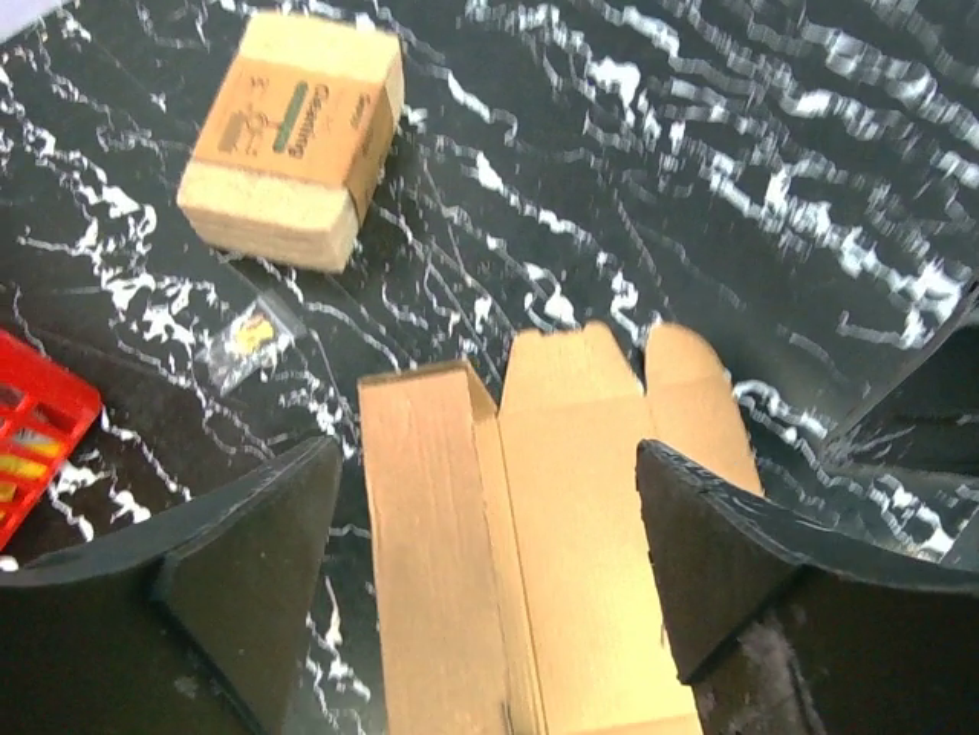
distance from fingertips to the cardboard @ column 545, row 463?
A. 385 mm
B. 202 mm
Answer: B
